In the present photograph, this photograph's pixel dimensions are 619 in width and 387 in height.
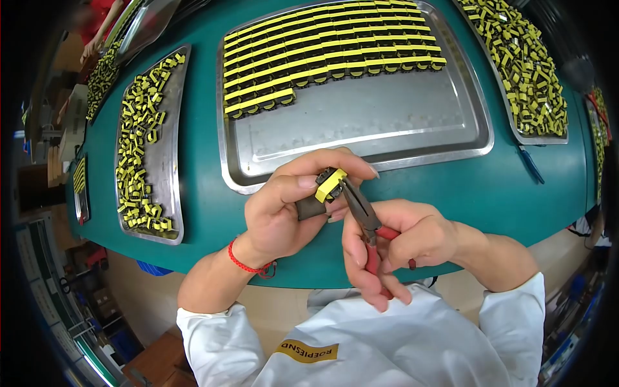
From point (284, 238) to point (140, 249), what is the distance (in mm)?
1115

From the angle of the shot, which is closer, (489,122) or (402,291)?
(402,291)

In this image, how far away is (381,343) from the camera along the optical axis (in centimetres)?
20.1

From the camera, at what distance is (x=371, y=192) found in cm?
24.2

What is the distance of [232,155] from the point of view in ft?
0.865

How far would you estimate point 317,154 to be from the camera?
15.0 cm

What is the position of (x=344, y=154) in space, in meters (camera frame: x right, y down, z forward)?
(0.021, -0.026, 0.141)

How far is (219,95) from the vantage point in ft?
0.799

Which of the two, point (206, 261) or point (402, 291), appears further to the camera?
point (206, 261)

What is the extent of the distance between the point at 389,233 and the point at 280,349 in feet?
0.710

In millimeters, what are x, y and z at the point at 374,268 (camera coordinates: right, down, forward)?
(50, 63, 151)

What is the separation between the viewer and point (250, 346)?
0.658 feet

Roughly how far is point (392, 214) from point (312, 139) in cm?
14.3

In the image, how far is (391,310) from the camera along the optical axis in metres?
0.279

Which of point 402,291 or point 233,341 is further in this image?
point 233,341

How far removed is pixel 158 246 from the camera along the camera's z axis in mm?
747

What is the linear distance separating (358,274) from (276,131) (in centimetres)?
20.0

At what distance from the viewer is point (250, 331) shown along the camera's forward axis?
0.235 m

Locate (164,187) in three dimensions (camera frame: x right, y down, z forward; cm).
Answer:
(-28.0, -0.7, 29.4)

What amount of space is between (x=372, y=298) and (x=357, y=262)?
40 millimetres

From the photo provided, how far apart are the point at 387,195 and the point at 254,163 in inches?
7.10
